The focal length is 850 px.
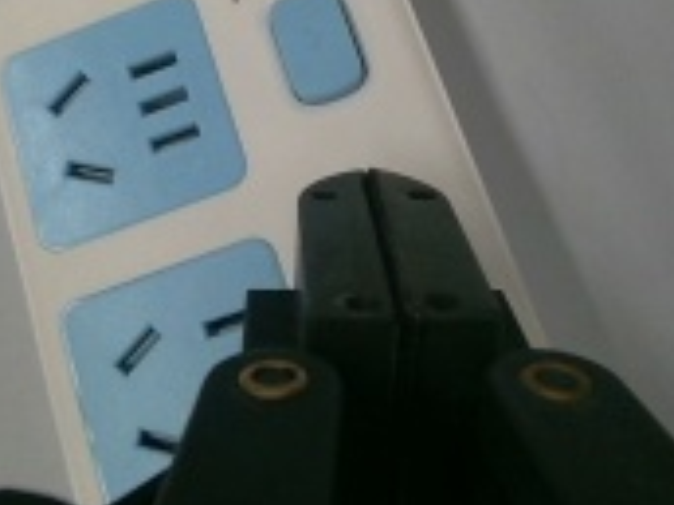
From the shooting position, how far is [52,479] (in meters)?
0.15

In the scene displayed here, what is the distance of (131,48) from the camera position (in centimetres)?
13.1

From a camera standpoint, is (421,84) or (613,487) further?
(421,84)

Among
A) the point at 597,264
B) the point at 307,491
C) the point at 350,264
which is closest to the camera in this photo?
the point at 307,491

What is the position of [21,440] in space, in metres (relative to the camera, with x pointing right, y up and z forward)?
(-0.058, -0.034, 0.155)

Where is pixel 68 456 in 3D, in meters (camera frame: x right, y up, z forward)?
(-0.039, -0.029, 0.124)

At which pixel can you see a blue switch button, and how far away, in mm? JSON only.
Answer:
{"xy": [319, 45], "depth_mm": 127}

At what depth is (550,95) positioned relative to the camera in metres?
0.15

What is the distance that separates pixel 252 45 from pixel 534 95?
2.10 inches

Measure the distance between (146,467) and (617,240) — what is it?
8.5cm

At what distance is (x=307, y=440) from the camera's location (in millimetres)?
64

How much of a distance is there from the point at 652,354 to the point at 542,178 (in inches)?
1.33

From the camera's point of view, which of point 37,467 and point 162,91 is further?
point 37,467

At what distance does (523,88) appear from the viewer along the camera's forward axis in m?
0.15

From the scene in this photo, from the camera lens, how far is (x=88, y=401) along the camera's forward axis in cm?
12.4

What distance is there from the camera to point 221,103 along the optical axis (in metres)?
0.13

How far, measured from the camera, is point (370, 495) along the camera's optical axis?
0.08 m

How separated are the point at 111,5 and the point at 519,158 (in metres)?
0.07
